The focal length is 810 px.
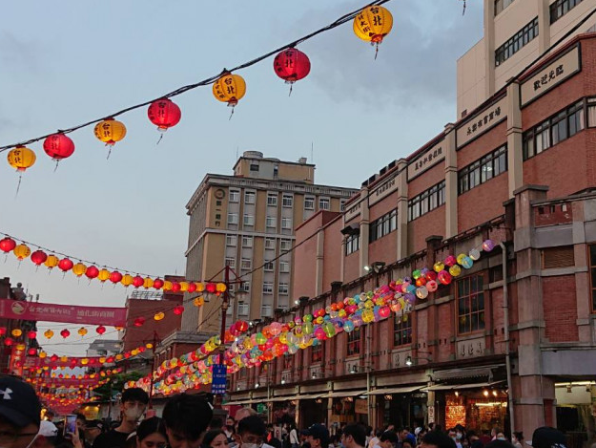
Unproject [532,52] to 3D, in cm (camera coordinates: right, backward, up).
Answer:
(1195, -4005, 873)

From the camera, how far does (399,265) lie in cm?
3583

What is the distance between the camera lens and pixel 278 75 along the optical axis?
523 inches

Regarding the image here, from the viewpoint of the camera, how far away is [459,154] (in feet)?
121

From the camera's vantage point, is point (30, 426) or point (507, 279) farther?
point (507, 279)

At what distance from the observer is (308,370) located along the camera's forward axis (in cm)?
4666

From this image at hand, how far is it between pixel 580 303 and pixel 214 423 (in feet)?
51.5

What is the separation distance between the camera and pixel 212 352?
50.0m

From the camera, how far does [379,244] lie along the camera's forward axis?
44418 mm

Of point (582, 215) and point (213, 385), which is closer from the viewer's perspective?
point (582, 215)

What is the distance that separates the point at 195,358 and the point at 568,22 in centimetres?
3003

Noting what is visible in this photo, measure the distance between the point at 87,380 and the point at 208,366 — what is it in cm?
3259

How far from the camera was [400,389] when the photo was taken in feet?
109

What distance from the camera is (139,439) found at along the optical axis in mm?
6540

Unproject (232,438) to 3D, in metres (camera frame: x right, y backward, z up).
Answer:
(-0.91, -11.53, -3.00)

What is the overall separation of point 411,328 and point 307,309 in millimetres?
16157

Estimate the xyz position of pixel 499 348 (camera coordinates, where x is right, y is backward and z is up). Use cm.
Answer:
(655, -2603, -403)

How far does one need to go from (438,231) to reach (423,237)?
2.03 meters

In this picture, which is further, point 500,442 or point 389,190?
point 389,190

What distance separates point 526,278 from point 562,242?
5.10 feet

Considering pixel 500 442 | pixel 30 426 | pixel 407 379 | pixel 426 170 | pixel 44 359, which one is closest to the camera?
pixel 30 426

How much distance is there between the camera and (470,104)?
156 feet

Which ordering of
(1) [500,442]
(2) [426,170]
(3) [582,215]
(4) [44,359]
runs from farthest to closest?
(4) [44,359] → (2) [426,170] → (3) [582,215] → (1) [500,442]
